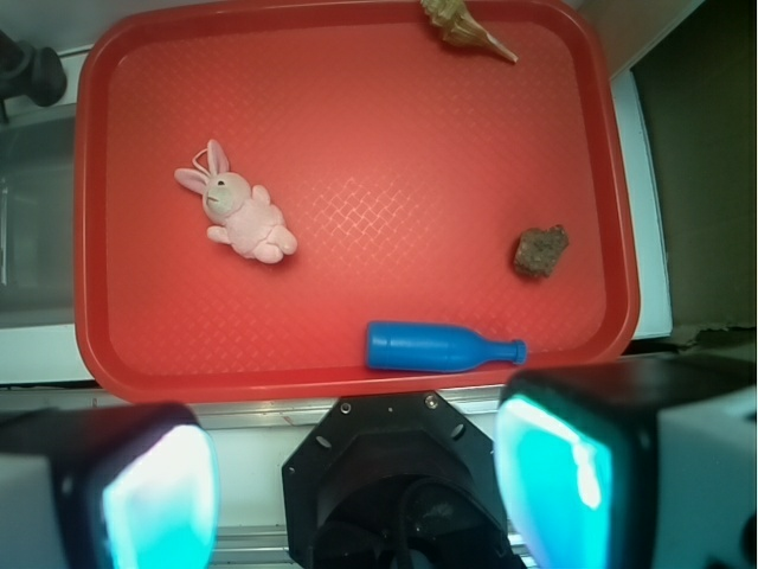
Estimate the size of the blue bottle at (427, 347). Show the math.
Actual size ~ 11.2 cm
Edges: (368, 344), (526, 353)
Apparent size = sqrt((526 - 368)**2 + (353 - 344)**2) = 158 px
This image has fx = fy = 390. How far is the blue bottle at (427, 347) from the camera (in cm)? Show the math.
Distance from the camera = focal length * actual size / apparent size = 390 * 11.2 / 158 = 27.6 cm
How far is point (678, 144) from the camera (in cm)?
27.3
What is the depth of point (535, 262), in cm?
27.6
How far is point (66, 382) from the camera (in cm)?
28.2
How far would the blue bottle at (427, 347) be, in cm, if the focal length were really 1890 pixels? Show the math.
Distance from the camera = focal length * actual size / apparent size = 1890 * 11.2 / 158 = 134.0 cm
